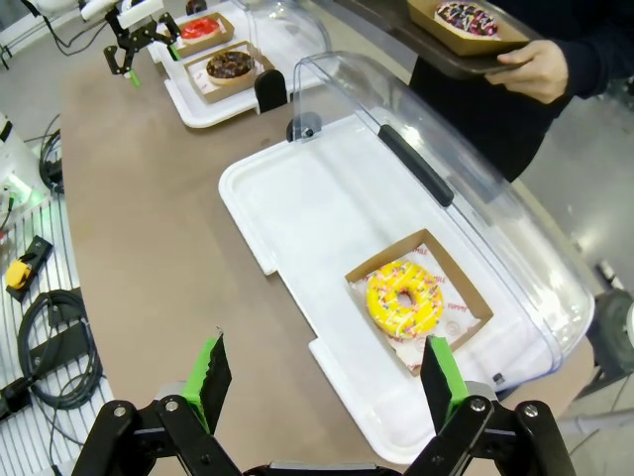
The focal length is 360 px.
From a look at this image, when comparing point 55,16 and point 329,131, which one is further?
point 55,16

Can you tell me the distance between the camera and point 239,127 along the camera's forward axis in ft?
1.893

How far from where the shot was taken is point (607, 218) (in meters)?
1.596

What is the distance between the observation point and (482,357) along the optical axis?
395mm

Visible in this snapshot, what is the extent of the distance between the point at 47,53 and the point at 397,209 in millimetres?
3533

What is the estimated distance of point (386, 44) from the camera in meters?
2.128

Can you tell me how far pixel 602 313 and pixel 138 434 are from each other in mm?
1384

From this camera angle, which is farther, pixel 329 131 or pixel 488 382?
pixel 329 131

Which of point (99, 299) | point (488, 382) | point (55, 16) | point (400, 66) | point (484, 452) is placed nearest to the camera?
point (484, 452)

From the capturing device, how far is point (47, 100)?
6.163ft

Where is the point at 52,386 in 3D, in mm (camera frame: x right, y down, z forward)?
(-488, 259, 497)

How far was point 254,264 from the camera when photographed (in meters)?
0.462

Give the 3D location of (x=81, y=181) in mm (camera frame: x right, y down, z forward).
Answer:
(-414, -112, 530)

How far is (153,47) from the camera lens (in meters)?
0.675

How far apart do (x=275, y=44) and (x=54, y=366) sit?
27.15 inches

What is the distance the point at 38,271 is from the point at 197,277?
47.0 centimetres

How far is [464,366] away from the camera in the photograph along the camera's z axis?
39.1 centimetres

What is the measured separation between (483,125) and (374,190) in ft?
0.879

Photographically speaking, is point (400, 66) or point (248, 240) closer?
point (248, 240)

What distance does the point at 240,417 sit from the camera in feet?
1.224

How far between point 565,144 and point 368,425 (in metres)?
2.248

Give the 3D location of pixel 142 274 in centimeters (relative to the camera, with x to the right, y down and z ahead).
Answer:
(-24.1, 3.9, 45.4)

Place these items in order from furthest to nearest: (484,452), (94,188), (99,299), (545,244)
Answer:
(94,188), (99,299), (545,244), (484,452)
